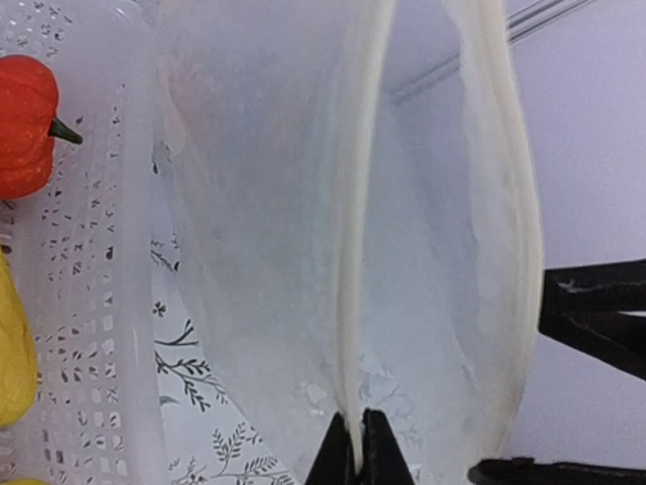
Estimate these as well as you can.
Aligning the TCP with the orange pumpkin requires a shift to the left.
In the gripper frame, the vertical correction needed to align with the orange pumpkin is five centimetres up.
For the fingertips to be even with the orange pumpkin, the arm must advance ten centimetres.
